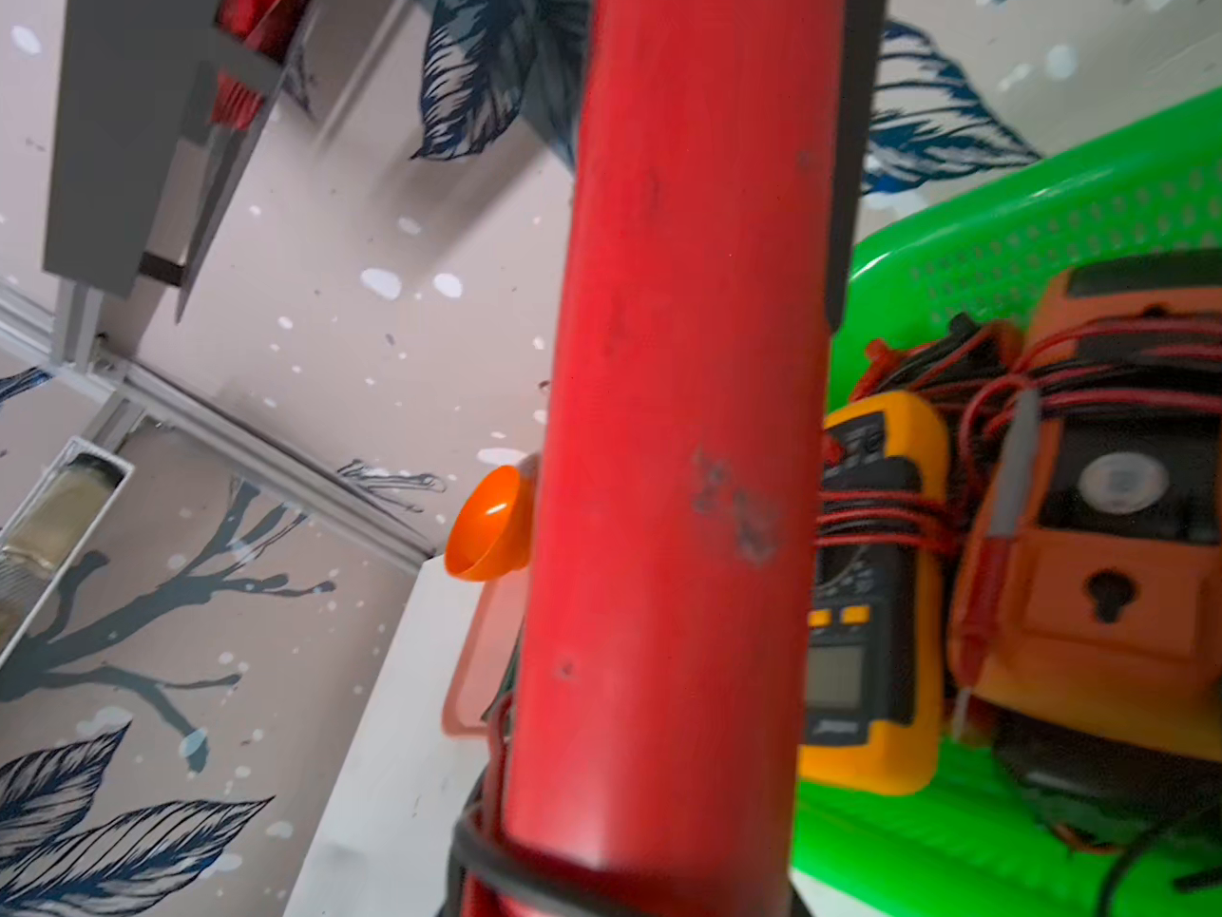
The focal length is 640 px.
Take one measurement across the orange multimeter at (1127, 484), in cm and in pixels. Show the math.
Actual size ≈ 16.5 cm
Edges: (1087, 733), (1166, 254)
Apparent size = √((1166 − 1087)² + (733 − 254)²) = 485 px
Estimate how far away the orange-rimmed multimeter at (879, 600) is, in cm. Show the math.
Actual size ≈ 13.8 cm
Edges: (867, 790), (893, 392)
Apparent size = √((893 − 867)² + (790 − 392)²) = 399 px
Depth = focal length × actual size ÷ apparent size = 640 × 13.8 ÷ 399 = 22.1 cm
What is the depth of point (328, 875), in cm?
61.4
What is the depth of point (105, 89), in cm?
22.4
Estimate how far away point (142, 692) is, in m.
0.66
